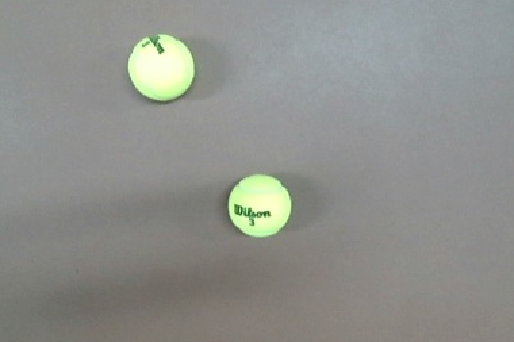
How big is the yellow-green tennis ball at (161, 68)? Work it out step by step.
Real span ≈ 6.6 cm
Edges: (161, 34), (161, 100)
Span in the image = 100 - 34 = 66 px
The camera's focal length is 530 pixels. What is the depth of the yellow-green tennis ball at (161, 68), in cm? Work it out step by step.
Distance = focal length · real span / span in the image = 530 · 6.6 / 66 = 53.0 cm
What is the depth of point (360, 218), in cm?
61.7
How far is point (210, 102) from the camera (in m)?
0.594
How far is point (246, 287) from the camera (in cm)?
63.4
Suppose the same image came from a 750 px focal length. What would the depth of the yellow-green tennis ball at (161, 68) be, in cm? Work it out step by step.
Distance = focal length · real span / span in the image = 750 · 6.6 / 66 = 75.0 cm
